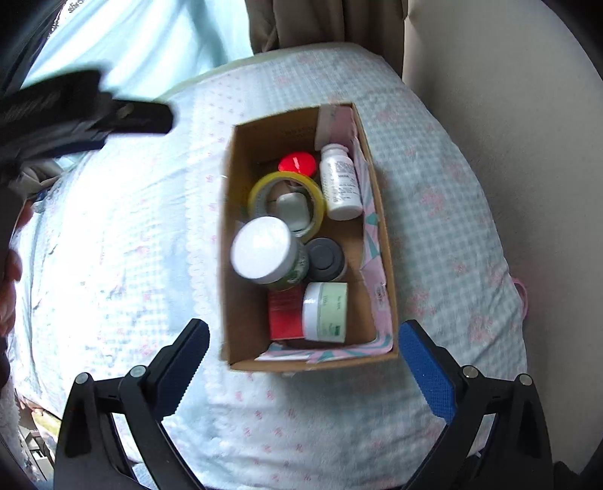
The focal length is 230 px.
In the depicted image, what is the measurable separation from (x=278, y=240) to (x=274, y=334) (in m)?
0.110

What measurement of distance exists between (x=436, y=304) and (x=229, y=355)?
0.263m

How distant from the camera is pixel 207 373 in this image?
0.295 meters

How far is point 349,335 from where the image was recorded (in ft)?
0.905

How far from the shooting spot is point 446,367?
66mm

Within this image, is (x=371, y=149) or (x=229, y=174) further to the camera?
(x=371, y=149)

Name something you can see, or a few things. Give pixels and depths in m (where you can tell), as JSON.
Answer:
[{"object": "red lid", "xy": [297, 163], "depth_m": 0.302}, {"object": "grey-lidded jar", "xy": [325, 258], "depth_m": 0.266}, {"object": "yellow tape roll", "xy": [260, 192], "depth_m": 0.274}, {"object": "white-lidded green jar", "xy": [263, 247], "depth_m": 0.225}, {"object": "red packet", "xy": [285, 316], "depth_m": 0.259}, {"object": "beige wall", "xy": [508, 94]}]

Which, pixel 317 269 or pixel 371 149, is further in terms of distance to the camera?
pixel 371 149

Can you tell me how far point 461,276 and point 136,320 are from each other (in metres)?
0.547

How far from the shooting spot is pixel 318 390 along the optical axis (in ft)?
0.868

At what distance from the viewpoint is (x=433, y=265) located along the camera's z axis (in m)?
0.283

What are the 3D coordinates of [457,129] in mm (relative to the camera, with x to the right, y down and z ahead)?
(422, -349, 446)

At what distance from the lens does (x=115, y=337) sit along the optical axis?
33.4cm

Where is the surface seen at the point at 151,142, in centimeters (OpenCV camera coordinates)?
(-38.3, -29.4, 44.5)

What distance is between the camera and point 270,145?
321 mm

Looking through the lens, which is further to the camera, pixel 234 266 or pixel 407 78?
pixel 407 78

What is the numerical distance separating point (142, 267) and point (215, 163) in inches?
9.50

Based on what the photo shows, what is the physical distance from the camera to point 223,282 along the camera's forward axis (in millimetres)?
223
